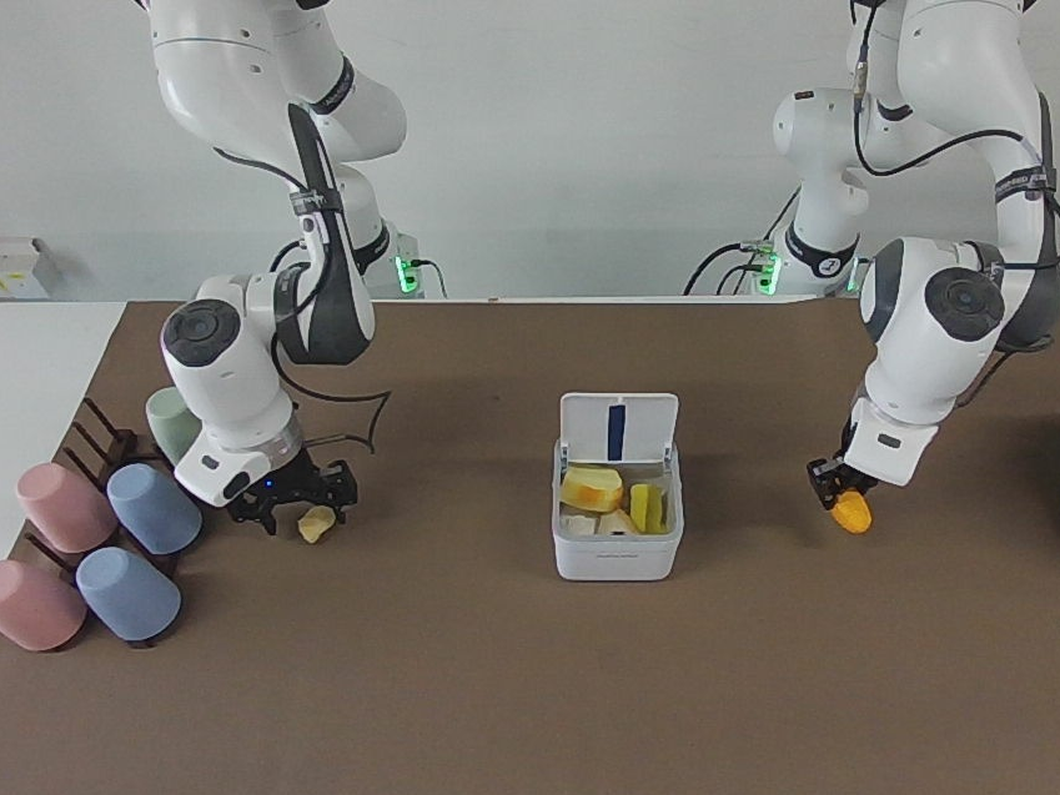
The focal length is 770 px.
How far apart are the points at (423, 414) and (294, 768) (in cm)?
48.9
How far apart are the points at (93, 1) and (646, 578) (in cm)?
149.0
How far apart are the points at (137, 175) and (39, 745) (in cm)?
136.9
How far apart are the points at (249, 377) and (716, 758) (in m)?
0.620
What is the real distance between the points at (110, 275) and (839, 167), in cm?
177.6
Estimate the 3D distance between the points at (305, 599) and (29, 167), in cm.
143.2
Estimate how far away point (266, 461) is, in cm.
79.0
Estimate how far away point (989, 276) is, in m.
0.656
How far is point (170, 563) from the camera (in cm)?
93.9
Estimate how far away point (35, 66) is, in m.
1.518
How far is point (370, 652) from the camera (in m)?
0.896
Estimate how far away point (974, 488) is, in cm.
104.6
